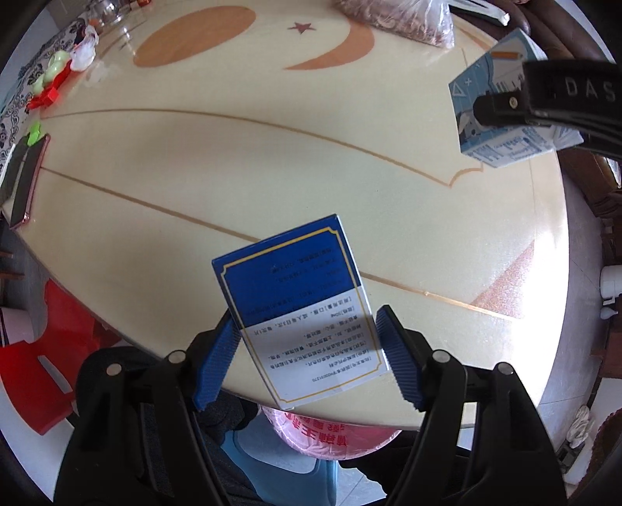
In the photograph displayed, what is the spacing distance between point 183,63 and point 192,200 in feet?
0.68

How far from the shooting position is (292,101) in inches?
7.49

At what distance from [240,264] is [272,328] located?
0.104 ft

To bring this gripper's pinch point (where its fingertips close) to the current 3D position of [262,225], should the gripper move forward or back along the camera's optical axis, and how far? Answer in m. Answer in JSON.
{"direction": "forward", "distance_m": 0.040}

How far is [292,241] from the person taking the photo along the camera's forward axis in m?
0.10

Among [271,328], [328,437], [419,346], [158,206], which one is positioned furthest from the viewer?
[328,437]

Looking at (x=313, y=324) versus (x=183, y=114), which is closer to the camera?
(x=313, y=324)

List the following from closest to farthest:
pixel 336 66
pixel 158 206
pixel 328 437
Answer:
pixel 158 206 → pixel 336 66 → pixel 328 437

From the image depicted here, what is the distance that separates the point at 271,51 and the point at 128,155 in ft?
0.64

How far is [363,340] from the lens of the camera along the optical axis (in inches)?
4.13

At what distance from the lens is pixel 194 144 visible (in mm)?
179

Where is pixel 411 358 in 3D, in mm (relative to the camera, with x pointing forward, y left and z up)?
(75, -36, -39)

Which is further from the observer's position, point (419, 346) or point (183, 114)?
point (183, 114)

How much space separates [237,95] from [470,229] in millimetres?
252

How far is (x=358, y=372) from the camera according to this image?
0.344ft

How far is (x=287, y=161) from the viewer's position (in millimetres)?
179

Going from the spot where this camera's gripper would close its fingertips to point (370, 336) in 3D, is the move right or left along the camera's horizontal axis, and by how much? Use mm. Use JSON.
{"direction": "right", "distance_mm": 28}

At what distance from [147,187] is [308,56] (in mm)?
218

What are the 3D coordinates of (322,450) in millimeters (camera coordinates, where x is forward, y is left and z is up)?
(309, -19, -351)

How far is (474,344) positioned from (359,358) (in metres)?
0.14

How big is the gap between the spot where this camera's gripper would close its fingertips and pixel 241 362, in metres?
0.07

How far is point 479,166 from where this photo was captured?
192mm

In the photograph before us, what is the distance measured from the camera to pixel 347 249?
10.4 cm

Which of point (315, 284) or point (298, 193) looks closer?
point (315, 284)

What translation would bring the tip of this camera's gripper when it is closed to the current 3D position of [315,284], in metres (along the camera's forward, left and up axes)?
(-0.028, -0.002, 0.020)

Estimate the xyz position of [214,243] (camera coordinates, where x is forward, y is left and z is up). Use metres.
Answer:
(0.166, 0.072, 0.005)

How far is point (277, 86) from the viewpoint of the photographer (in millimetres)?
193
